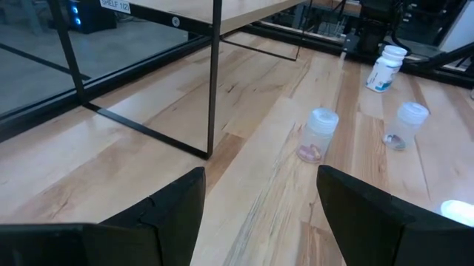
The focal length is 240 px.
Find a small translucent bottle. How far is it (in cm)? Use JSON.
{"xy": [320, 128], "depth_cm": 26.7}
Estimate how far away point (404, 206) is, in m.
0.067
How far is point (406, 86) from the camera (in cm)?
54.2
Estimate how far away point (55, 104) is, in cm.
30.3
